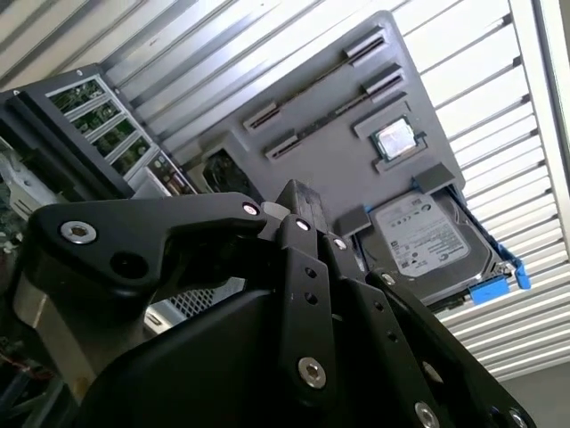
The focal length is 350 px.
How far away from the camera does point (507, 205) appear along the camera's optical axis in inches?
15.98

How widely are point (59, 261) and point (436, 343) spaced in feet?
0.303

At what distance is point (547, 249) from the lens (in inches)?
17.28

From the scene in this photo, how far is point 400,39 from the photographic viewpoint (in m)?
0.310

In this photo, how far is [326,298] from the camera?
0.086 m

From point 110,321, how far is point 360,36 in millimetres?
316

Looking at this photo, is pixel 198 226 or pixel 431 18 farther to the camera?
pixel 431 18

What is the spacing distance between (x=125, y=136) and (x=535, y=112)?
399 mm

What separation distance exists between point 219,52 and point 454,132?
246 millimetres

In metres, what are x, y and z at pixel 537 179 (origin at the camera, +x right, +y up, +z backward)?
(0.283, 0.037, -0.389)

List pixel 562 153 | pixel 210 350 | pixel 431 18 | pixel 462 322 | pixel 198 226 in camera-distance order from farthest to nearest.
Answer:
pixel 462 322 > pixel 562 153 > pixel 431 18 > pixel 198 226 > pixel 210 350

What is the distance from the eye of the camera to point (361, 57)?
1.027 feet

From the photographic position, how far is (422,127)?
0.349 metres

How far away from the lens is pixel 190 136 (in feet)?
1.190

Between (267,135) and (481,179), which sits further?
(481,179)

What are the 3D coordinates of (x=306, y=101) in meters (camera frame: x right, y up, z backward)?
(0.022, 0.107, -0.337)

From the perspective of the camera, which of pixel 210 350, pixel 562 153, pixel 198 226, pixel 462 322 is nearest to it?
pixel 210 350

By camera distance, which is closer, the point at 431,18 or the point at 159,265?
the point at 159,265

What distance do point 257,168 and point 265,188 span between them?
25 millimetres

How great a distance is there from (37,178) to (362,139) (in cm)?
26.9

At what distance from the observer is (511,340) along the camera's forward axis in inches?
20.66

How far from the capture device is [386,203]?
0.393m

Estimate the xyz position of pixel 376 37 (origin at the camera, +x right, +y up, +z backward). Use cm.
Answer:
(7.6, 14.5, -29.0)
